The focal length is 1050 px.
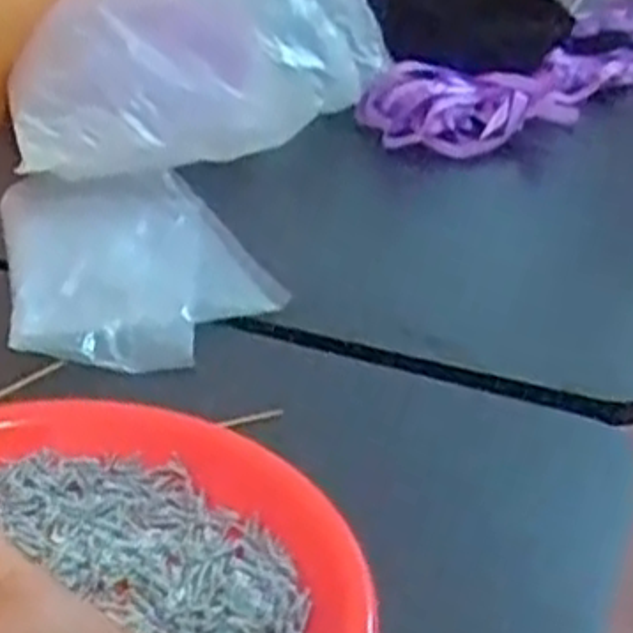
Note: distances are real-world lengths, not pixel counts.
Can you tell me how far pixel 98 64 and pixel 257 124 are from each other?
112mm

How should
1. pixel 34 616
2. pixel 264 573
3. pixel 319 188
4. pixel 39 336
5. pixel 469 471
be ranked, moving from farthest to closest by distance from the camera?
pixel 319 188 → pixel 469 471 → pixel 39 336 → pixel 264 573 → pixel 34 616

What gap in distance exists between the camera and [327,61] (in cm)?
75.2

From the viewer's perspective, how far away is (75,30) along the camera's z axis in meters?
0.687

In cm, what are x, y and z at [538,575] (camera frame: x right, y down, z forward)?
(13.8, 16.2, 66.2)

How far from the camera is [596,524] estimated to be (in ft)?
2.057

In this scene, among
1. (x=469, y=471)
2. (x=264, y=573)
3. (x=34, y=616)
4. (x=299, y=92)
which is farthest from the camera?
(x=299, y=92)

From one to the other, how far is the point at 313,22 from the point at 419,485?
0.336 m

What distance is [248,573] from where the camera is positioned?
1.299ft

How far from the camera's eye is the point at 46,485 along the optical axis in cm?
43.4

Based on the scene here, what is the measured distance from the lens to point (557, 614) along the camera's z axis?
0.692 m

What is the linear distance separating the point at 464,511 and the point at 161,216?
0.861 ft

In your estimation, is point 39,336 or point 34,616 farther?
point 39,336

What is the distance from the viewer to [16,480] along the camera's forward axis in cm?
43.5

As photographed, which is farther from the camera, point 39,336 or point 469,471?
point 469,471

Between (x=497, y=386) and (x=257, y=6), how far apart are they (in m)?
0.338

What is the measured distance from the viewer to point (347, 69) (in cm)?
76.3

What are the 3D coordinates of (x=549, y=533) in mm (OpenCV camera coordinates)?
(136, 128, 629)

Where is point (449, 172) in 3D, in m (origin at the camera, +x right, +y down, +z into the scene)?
(0.102, -0.110, 0.855)

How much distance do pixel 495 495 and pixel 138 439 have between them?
24.1 cm

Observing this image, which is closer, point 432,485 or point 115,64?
point 432,485

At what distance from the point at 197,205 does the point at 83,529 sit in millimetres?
314

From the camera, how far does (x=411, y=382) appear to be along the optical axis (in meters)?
0.552
